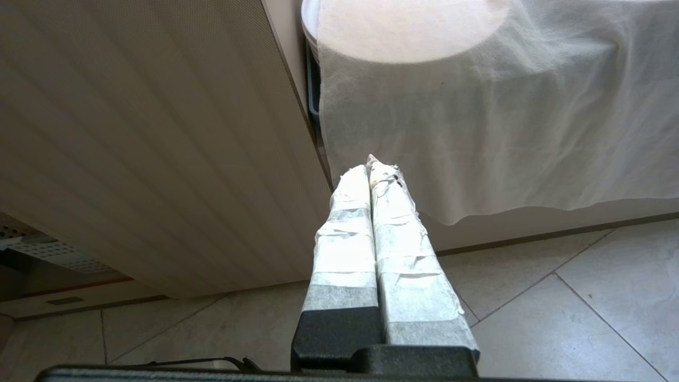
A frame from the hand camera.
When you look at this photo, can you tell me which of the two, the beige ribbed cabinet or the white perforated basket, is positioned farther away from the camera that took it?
It would be the white perforated basket.
